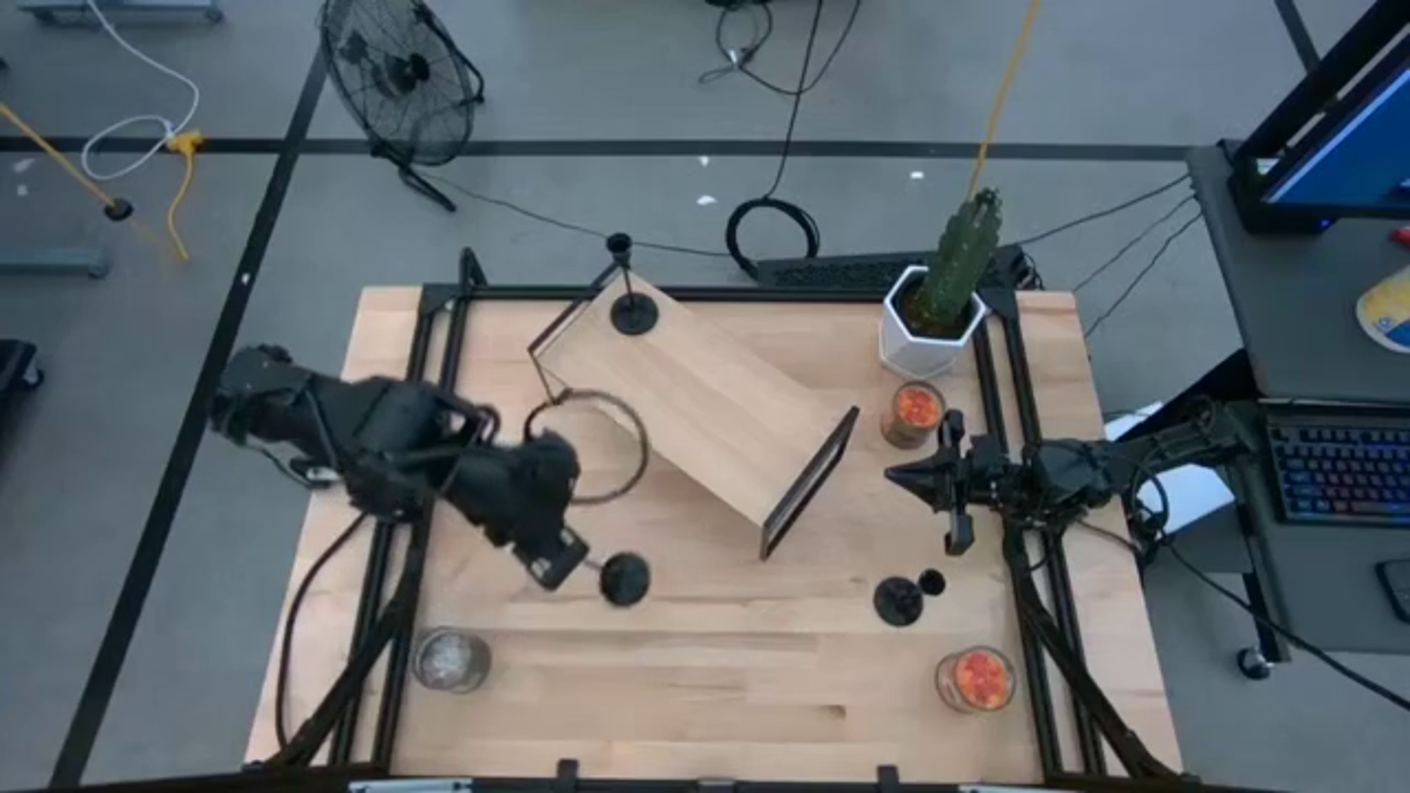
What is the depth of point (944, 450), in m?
0.866
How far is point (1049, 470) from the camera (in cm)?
77.5
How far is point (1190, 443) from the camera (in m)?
0.868
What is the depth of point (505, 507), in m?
0.547
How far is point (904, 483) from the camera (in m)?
0.872
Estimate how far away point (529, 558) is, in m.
0.633
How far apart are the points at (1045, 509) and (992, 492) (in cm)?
10.7
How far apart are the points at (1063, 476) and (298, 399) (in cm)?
75.9
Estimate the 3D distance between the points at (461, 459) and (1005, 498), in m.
0.632
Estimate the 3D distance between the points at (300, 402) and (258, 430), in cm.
15.0
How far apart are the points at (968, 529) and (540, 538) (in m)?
0.483
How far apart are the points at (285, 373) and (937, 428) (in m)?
0.754
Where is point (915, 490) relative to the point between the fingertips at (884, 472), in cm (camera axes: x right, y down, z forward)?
3.8, 2.2, -0.3
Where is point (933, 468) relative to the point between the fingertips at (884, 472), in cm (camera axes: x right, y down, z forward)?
5.7, -0.7, -1.1
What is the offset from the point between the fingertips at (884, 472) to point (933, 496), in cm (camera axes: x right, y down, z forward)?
6.0, 3.0, -0.3
